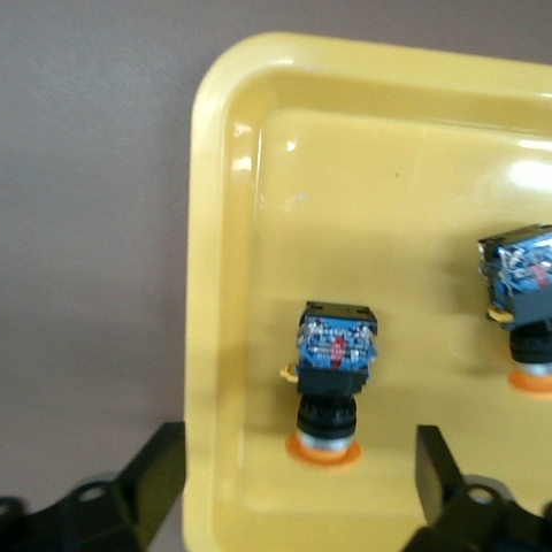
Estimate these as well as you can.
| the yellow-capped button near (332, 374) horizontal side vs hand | right |
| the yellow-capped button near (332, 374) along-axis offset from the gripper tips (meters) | 0.044 |
